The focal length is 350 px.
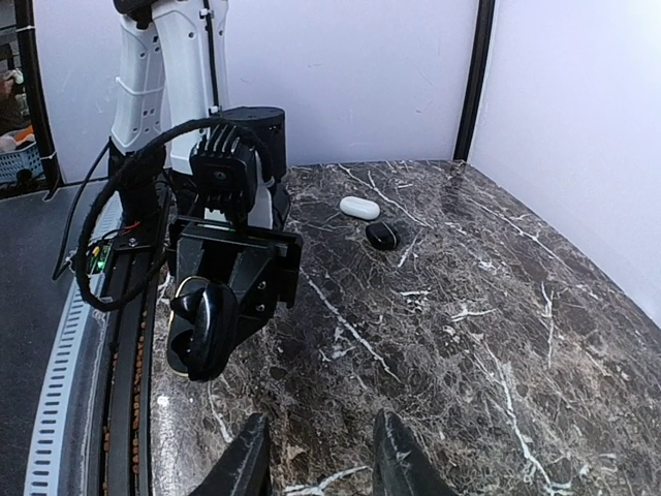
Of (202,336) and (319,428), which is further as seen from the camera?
(319,428)

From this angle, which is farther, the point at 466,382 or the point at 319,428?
the point at 466,382

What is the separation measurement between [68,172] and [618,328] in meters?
1.06

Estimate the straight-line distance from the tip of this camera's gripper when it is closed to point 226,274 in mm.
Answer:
165

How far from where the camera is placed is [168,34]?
25.7 centimetres

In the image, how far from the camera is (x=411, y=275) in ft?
1.52

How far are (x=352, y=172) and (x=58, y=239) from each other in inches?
22.92

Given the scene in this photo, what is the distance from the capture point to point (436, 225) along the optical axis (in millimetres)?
572

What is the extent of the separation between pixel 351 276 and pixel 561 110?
1.824 feet

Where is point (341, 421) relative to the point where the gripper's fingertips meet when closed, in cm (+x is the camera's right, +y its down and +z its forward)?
(1.8, 10.2, 19.7)

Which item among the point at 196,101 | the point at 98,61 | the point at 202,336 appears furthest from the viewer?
the point at 98,61

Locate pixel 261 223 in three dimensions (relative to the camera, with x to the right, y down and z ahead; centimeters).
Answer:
(-4.3, -1.8, 25.6)

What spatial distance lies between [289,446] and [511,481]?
0.20 meters

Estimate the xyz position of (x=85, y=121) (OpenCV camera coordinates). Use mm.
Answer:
(-489, -264, 590)

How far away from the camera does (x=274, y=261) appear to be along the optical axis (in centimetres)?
23.7

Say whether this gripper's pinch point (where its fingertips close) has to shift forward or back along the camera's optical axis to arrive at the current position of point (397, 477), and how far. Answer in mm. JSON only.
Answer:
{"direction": "back", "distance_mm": 25}

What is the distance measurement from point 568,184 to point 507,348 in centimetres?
43.1

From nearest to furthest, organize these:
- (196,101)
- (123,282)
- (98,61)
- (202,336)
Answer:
1. (202,336)
2. (196,101)
3. (123,282)
4. (98,61)

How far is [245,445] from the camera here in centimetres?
7.3

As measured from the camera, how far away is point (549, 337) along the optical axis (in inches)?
14.70

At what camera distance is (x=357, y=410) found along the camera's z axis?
0.986 ft

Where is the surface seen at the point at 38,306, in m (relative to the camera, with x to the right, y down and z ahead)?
(-0.370, 0.075, 0.358)

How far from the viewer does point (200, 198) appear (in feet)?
0.70

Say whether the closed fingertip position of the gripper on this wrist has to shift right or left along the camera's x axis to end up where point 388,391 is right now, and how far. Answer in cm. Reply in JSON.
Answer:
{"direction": "right", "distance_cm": 6.5}

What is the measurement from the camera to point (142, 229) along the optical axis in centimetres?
50.1

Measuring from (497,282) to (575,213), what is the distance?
30.3 centimetres

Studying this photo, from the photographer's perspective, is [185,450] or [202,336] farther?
[185,450]
